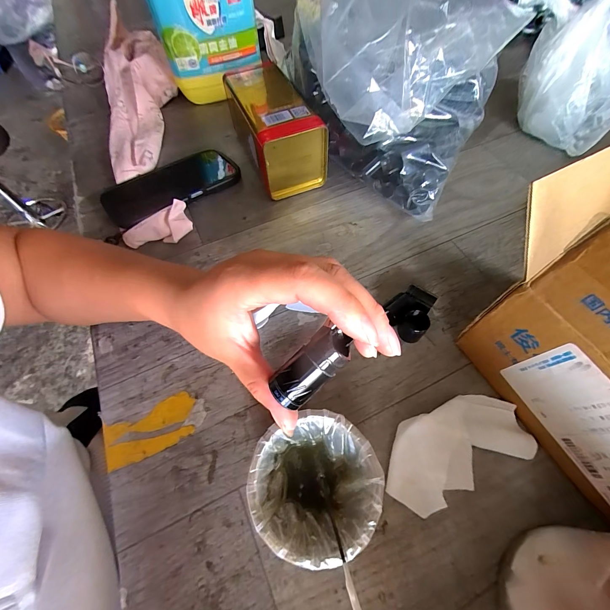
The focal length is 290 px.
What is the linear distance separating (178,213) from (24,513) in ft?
0.980

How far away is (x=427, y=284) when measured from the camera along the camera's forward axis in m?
0.312

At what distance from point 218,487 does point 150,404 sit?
9.5 cm

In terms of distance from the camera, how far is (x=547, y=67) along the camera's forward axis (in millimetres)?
362

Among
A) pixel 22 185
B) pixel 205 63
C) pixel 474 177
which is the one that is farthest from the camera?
pixel 22 185

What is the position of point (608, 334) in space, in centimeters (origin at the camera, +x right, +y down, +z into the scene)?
(16.2, 1.6, 15.3)

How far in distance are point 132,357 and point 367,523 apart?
0.245 meters

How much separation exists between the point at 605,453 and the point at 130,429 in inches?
13.75

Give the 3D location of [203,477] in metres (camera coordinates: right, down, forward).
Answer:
(-0.081, 0.138, 0.230)

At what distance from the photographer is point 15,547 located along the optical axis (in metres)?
0.194

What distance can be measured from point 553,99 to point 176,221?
49.3cm

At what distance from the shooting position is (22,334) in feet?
3.646

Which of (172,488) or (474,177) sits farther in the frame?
(474,177)

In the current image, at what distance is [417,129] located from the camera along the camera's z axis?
316 millimetres

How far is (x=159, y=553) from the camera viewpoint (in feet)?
0.682

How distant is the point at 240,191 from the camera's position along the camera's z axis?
1.278ft

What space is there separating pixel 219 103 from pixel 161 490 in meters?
0.565

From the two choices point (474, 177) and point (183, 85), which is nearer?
point (474, 177)

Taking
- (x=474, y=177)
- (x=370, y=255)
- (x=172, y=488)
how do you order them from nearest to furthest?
(x=172, y=488)
(x=370, y=255)
(x=474, y=177)

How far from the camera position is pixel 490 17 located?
29.3 centimetres

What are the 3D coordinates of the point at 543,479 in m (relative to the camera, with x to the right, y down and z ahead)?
(0.185, 0.135, 0.223)

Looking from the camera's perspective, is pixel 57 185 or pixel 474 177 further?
pixel 57 185

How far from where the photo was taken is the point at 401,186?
0.337 m
